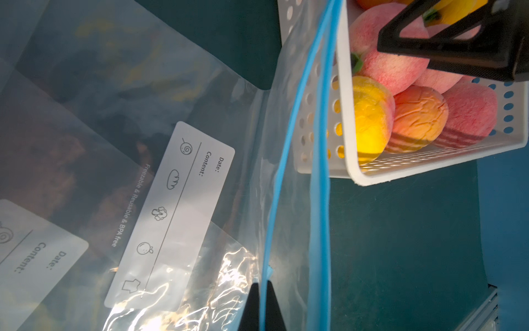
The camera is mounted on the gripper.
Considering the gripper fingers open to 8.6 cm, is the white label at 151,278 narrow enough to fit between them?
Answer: Yes.
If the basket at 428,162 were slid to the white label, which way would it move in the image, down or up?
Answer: down
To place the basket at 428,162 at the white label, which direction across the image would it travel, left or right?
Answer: left
